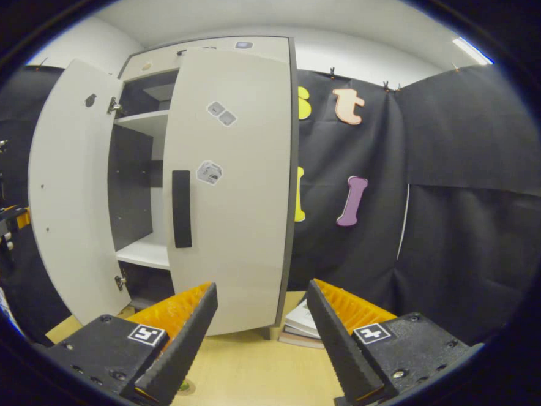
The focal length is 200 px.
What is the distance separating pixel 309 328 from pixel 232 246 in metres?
0.417

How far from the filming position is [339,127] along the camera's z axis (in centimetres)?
93.8

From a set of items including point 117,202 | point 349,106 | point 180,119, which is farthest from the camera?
point 349,106

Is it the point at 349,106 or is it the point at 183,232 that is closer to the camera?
the point at 183,232

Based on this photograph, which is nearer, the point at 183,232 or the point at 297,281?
the point at 183,232

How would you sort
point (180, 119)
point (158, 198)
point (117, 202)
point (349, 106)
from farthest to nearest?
point (349, 106) → point (158, 198) → point (117, 202) → point (180, 119)

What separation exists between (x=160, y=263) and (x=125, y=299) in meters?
0.237

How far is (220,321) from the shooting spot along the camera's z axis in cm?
43.2

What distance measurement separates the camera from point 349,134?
0.943 meters

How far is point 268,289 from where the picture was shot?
0.447 metres

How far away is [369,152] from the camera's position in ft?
3.116

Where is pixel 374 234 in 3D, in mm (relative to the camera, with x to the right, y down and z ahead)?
(600, 196, 993)

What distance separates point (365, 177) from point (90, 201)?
116.3 cm

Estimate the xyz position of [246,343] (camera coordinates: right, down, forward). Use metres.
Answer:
(-0.072, 0.549, 0.503)

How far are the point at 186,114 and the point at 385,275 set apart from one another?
133.7cm

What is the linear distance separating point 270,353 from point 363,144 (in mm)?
1163

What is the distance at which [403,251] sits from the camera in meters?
0.940

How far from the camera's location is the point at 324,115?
0.940 metres

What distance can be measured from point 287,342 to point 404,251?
2.863 feet

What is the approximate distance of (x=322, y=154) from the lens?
0.956 meters

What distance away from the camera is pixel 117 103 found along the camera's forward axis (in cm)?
36.0

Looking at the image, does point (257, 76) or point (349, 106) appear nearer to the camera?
point (257, 76)

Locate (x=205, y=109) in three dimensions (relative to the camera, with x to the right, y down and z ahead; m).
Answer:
(-0.134, -0.228, 0.356)
